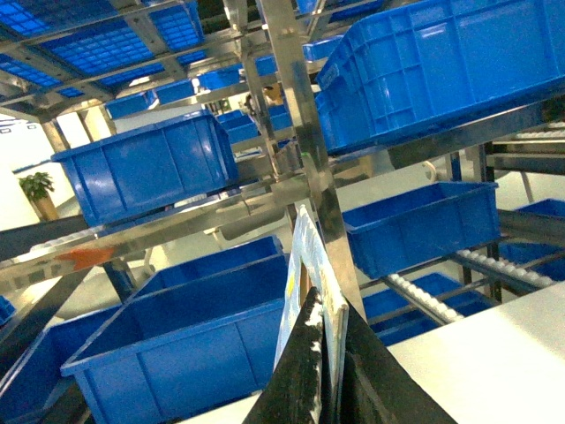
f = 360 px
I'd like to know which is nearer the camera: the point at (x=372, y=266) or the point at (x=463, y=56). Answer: The point at (x=463, y=56).
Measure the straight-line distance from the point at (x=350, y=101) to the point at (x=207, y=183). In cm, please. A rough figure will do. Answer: Close to 37cm.
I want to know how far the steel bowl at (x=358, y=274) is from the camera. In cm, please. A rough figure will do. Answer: This image doesn't seem to have a steel bowl in it.
